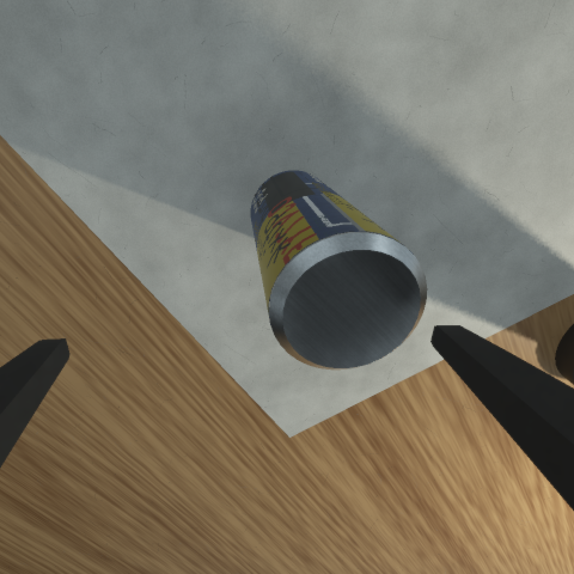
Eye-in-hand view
**How far off is the can at (333, 275) from whoever took this picture? No need to be exact. Tell me briefly.**
Around 0.11 m.

**What's the straight-line gap from fingertip to pixel (90, 11)? No need to be exact. Tell me briefly.**
Close to 0.20 m.

**L/R offset to pixel (427, 462) from the tips? No need to be exact. Tell me briefly.**
About 0.19 m right, I think.

**Calculate the end-effector-frame translation, excluding approach, that aligns the gripper with pixel (346, 452). No need to be exact. Tell me briefly.**
Roughly 0.11 m right and 0.23 m down.

**aim check on the can at (333, 275), tolerance 0.05 m**
yes

**Question for the scene: gripper goes 0.25 m ahead in its facing direction — is pixel (346, 452) still beyond it?**
no

